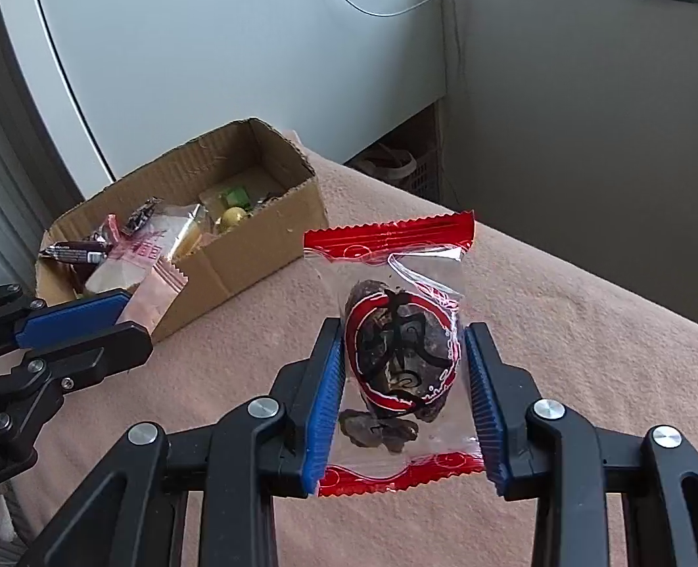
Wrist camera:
I want to know how far the spot at column 414, row 228 is from the camera. Measure in mm. No need to be exact. Format: JSON
Answer:
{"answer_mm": 123}
Farther one, the spot at column 307, row 33 or the spot at column 358, row 250? Format: JSON
Answer:
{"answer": "spot at column 307, row 33"}
Compared with the spot at column 159, row 381, is the spot at column 89, row 328 farther from the camera? Format: JSON
Answer:
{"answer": false}
How far is the spot at column 516, row 211 from where the picture was taken? Measure in mm. No need to be exact. Format: JSON
Answer:
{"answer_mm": 800}
Give an estimate of the distance between the spot at column 307, row 33 and the spot at column 159, row 381. Measure in mm. No need to be exact. Format: JSON
Answer:
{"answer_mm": 453}
Would the spot at column 263, row 358 be more than 500 mm from the camera in this shot? Format: JSON
Answer:
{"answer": false}
